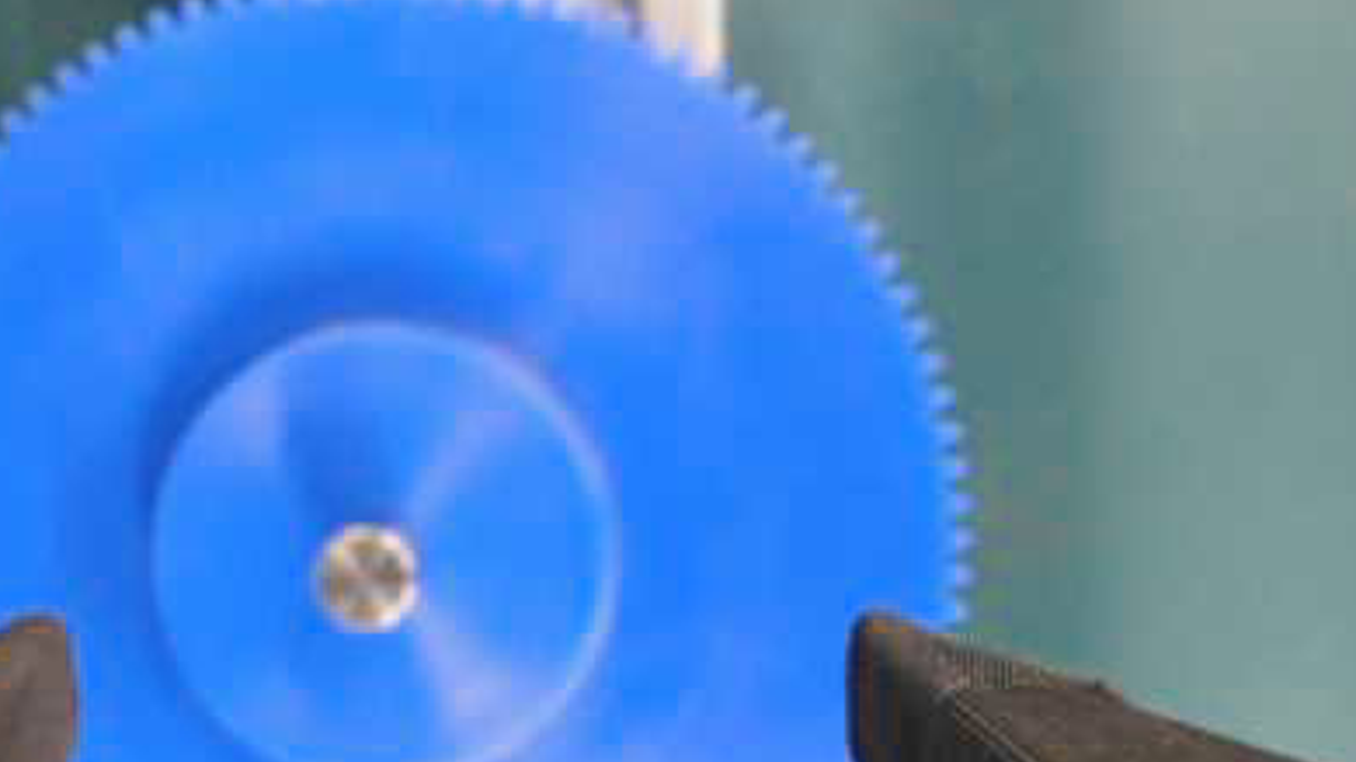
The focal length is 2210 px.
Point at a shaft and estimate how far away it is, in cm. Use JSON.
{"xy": [370, 579], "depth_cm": 26.3}
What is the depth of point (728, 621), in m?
0.29
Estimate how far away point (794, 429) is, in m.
0.28
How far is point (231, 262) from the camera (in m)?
0.28
